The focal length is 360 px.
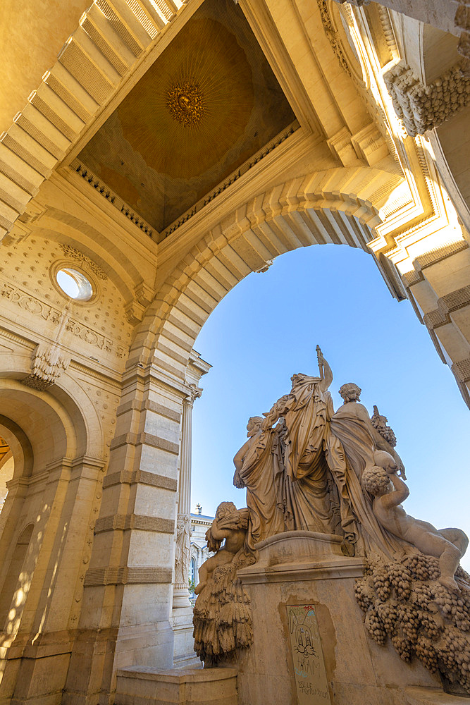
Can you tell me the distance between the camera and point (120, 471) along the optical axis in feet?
22.4

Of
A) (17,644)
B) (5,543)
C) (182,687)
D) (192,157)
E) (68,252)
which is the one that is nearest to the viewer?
(182,687)

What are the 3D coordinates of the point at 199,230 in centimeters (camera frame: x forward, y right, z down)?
(954, -96, -328)

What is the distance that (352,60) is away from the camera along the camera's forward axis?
5449 millimetres

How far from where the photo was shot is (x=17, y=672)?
5.33 metres

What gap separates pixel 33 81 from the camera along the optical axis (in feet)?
13.3

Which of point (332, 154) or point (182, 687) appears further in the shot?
point (332, 154)

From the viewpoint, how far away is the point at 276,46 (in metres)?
7.05

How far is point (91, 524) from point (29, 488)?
6.31 ft

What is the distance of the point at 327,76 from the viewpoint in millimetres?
6500

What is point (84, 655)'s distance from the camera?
17.7 feet

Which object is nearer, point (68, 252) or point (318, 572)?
point (318, 572)

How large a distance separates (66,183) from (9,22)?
4866 millimetres

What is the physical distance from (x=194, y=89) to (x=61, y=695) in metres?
12.6

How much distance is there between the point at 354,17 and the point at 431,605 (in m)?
5.73

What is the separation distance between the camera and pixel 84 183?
8.75 m

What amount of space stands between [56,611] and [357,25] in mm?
8829

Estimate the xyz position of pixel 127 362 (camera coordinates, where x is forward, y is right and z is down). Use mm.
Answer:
(8422, -2538, 242)

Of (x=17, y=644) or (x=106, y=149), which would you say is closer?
(x=17, y=644)

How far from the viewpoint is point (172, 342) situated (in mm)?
8672

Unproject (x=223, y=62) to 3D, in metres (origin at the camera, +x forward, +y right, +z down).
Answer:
(8.65, -0.27, -7.06)

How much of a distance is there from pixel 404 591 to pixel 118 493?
5.03 metres

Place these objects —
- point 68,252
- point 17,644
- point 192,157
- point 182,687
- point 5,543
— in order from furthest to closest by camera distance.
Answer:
1. point 192,157
2. point 68,252
3. point 5,543
4. point 17,644
5. point 182,687
